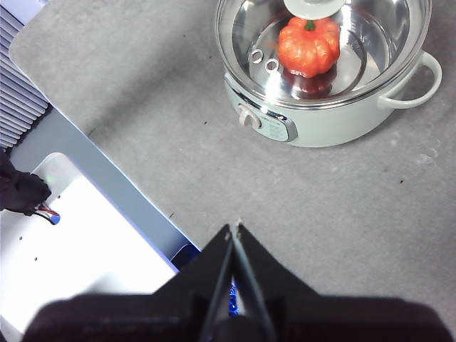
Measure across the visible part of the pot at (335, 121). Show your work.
Physical size ≈ 23.8 cm
Edges: (224, 74), (442, 74)
Size in pixels = 442 - 224 = 218 px
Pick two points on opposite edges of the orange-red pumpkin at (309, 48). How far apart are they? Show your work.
Physical size ≈ 7.7 cm
Edges: (277, 47), (339, 49)
Size in pixels = √((339 - 277)² + (49 - 47)²) = 62 px
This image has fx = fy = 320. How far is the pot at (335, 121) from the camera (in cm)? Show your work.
Depth = focal length · physical size / size in pixels = 320 · 23.8 / 218 = 34.9 cm
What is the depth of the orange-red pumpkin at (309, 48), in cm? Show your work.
Depth = focal length · physical size / size in pixels = 320 · 7.7 / 62 = 39.7 cm
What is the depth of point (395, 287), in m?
0.396
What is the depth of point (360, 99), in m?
0.338
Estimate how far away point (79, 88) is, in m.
0.609
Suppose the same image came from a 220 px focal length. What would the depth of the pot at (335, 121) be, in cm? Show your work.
Depth = focal length · physical size / size in pixels = 220 · 23.8 / 218 = 24.0 cm
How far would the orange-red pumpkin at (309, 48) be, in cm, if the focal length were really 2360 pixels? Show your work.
Depth = focal length · physical size / size in pixels = 2360 · 7.7 / 62 = 293.1 cm
